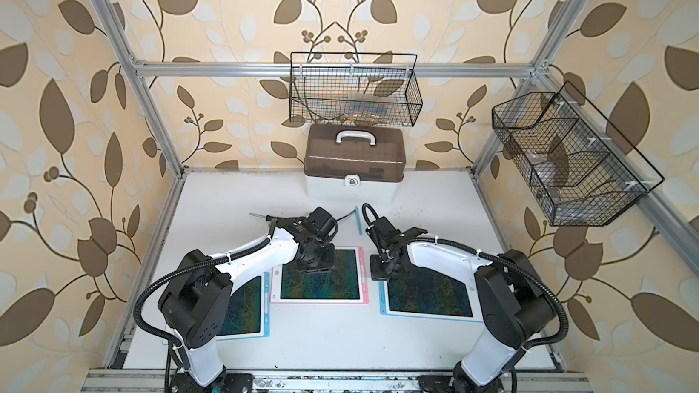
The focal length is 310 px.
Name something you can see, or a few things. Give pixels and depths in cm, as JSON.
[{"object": "aluminium front rail", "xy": [531, 391], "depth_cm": 77.4}]
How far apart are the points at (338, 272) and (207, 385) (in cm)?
46.5
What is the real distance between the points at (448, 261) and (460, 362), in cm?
26.9
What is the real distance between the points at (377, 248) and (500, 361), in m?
0.316
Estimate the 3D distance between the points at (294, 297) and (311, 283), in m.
0.065
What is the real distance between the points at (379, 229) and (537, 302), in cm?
34.6
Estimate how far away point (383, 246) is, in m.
0.748
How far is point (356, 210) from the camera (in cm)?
110.2
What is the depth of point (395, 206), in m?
1.120
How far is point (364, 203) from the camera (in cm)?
83.1
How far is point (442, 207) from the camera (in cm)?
111.7
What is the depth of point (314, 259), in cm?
74.6
